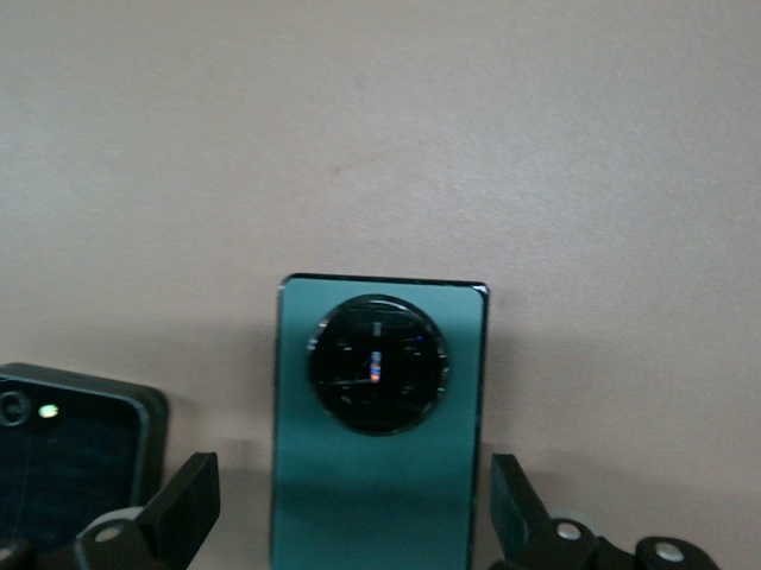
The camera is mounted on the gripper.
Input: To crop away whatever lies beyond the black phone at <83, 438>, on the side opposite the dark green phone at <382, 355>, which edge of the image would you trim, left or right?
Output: left
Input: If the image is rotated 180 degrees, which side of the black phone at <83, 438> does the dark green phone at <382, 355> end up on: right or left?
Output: left
